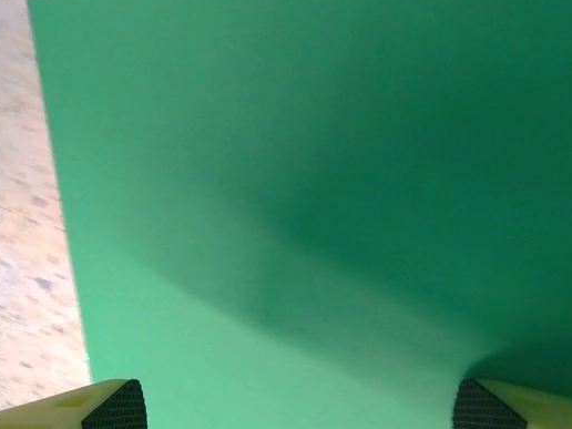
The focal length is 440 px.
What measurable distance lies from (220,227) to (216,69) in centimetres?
3.7

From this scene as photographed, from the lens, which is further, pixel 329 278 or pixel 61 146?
pixel 61 146

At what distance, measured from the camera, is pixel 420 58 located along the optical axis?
7.9 cm

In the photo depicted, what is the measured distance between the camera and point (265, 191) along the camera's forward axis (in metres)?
0.100

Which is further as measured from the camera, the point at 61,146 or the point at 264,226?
the point at 61,146

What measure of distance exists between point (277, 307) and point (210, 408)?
0.145 ft

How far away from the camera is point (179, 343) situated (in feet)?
0.404

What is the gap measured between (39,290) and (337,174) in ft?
0.376

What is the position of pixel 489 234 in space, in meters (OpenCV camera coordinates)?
(0.039, 0.004, 0.081)

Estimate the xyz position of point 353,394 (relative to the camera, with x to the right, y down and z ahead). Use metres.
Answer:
(0.016, 0.044, 0.102)

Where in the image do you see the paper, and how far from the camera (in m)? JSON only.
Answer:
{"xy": [327, 191], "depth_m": 0.093}

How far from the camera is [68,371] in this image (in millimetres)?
150

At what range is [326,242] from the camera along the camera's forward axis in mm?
96

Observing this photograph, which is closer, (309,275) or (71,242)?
(309,275)

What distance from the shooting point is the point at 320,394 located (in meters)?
0.106

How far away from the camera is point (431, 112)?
0.265 ft

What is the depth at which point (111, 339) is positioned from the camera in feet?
0.447
